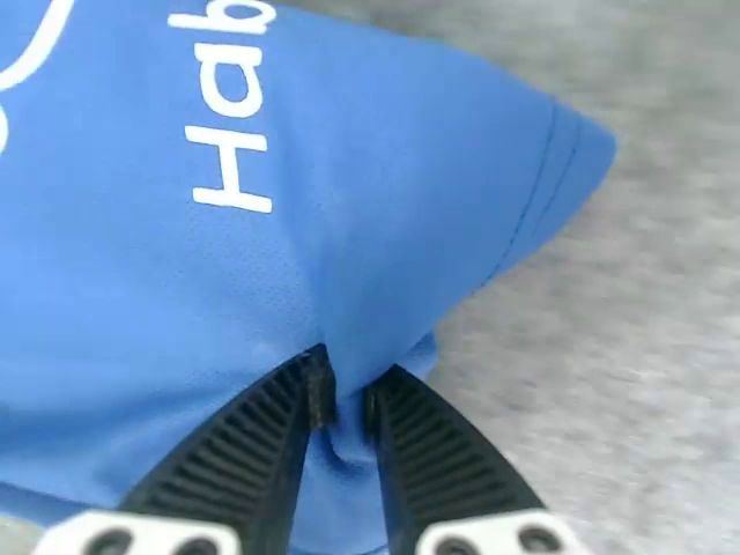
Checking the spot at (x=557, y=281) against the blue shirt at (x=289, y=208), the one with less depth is the blue shirt at (x=289, y=208).
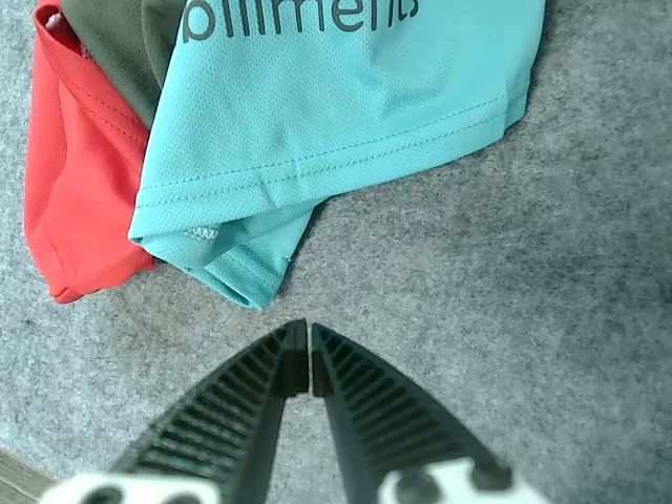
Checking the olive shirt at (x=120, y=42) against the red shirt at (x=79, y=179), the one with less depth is the olive shirt.
